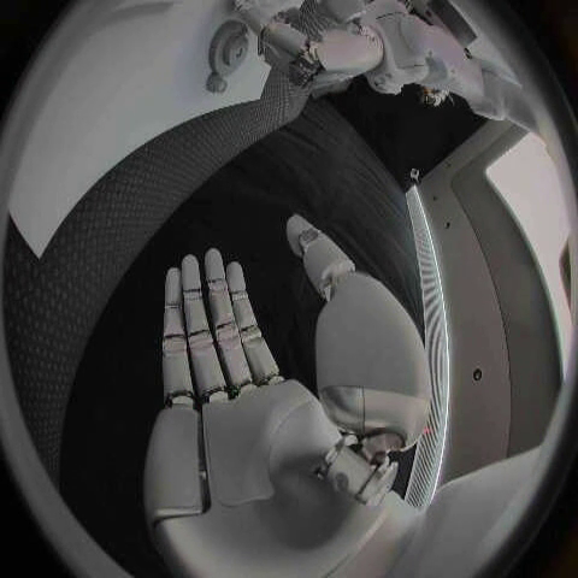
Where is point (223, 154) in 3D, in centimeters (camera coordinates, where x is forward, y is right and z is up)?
(27.5, -12.6, 21.9)

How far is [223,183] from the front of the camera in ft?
0.993

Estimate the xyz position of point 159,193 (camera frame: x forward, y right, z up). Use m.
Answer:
(0.168, -0.172, 0.105)

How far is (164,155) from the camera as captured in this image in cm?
13.8

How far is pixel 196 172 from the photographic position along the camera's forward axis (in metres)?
0.229

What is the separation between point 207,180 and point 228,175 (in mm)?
51

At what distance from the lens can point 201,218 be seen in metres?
0.261

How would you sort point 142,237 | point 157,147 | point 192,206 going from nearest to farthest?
point 157,147 → point 142,237 → point 192,206

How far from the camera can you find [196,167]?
8.68 inches

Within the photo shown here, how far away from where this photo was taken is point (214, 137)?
0.694 feet

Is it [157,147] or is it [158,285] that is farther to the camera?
[158,285]

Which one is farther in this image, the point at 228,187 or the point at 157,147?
the point at 228,187

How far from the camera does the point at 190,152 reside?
0.594ft

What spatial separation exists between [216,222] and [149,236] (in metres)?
0.121

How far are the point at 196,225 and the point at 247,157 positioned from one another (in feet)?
0.708

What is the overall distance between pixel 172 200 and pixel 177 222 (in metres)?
0.033

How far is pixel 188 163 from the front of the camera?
19.2 centimetres

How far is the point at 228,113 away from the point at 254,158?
0.180 metres

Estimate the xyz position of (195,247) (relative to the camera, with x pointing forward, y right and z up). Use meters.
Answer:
(0.245, -0.150, 0.055)

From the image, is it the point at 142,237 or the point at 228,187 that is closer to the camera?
the point at 142,237

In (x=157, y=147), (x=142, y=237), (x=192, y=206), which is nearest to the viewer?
(x=157, y=147)

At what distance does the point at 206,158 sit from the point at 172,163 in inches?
3.35

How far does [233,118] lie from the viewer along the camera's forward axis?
21.7 cm
